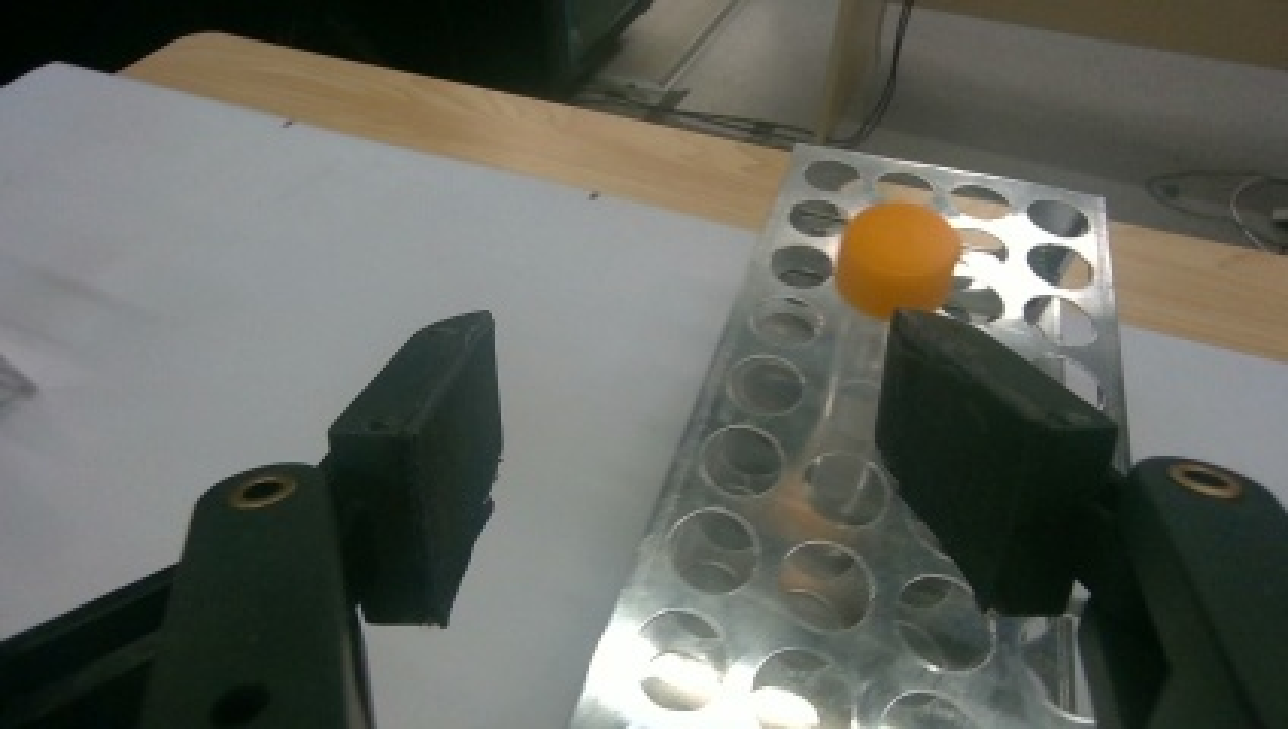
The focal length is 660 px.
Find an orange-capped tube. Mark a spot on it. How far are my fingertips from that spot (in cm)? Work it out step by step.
Where the fingertips would meet: pixel (695, 402), depth ≈ 11.2 cm
Orange-capped tube: pixel (900, 247), depth ≈ 11.6 cm
Forward = object depth − fingertip depth = 11.6 − 11.2 = 0.4 cm
Right of the fingertips ≈ 3.6 cm
Down from the fingertips ≈ -2.7 cm
Distance = √(forward² + right² + down²) = √(0.4² + 3.6² + (-2.7)²) = 4.5 cm
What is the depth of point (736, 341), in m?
0.178
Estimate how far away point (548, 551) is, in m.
0.217
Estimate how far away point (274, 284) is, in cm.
30.0
